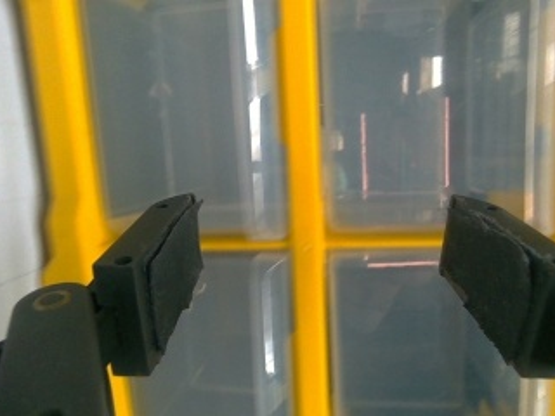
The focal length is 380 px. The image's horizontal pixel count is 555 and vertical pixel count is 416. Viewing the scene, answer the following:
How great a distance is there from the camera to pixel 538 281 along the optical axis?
68 mm

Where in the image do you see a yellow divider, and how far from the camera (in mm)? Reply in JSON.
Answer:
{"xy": [302, 208], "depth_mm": 144}

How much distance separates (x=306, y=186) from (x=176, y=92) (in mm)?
67

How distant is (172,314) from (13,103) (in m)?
0.122

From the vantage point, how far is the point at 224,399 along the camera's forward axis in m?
0.169

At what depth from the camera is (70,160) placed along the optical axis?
0.496 ft

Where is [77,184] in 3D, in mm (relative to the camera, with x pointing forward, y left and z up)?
(152, 79, 9)

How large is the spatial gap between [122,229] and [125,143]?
0.121ft

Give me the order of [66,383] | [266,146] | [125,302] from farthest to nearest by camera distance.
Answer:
1. [266,146]
2. [125,302]
3. [66,383]

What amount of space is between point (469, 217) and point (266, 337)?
0.316 feet

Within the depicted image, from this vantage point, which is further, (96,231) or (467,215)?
(96,231)

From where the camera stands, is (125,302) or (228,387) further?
(228,387)

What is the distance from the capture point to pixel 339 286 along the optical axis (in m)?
0.160

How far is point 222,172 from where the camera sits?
158 mm

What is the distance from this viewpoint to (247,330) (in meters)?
0.162

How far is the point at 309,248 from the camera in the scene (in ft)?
0.477

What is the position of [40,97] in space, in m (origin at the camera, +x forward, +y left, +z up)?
(0.150, 0.092, 0.043)

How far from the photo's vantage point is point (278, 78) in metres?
0.141
